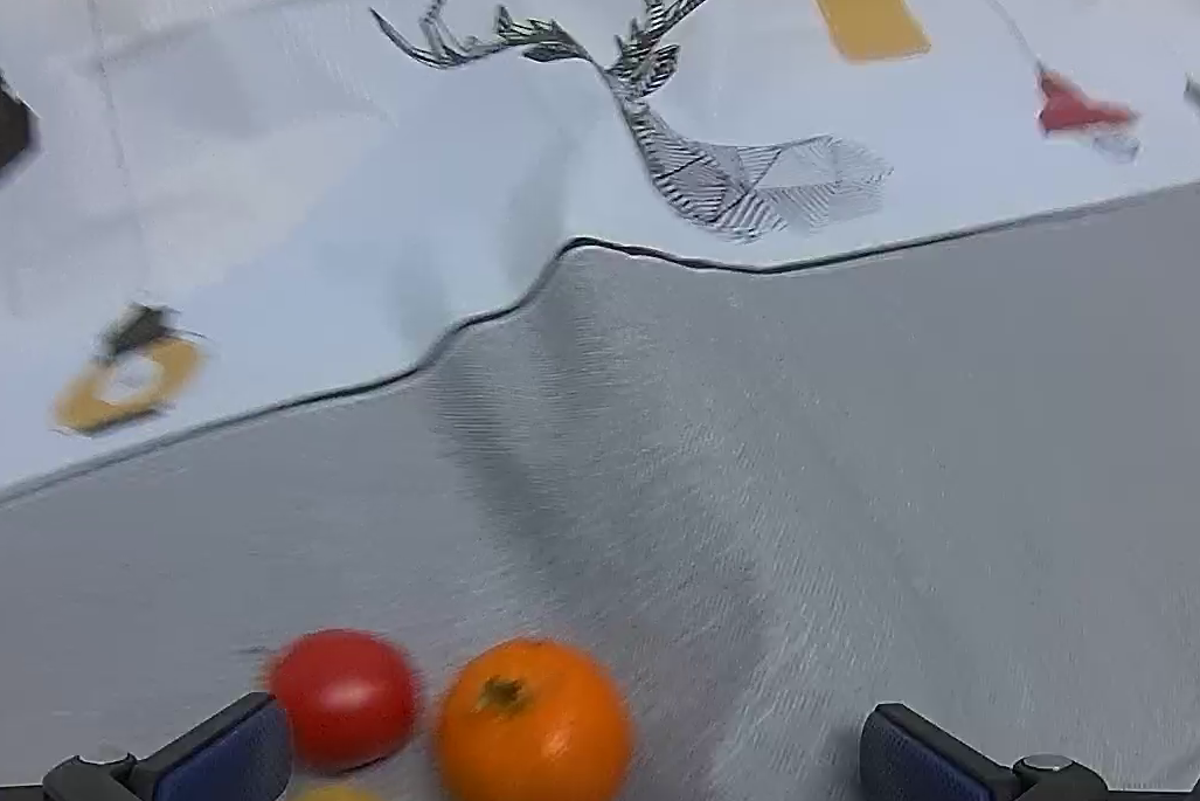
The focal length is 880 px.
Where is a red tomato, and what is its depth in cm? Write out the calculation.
Position in the image: (341, 685)
Edges: (318, 632), (374, 759)
Apparent size = sqrt((374 - 318)^2 + (759 - 632)^2) = 139 px
True size ≈ 2.9 cm
Distance from the camera = focal length * true size / apparent size = 880 * 2.9 / 139 = 18.4 cm
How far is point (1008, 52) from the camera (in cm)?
39.2
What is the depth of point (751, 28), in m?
0.365
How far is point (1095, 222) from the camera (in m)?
0.316
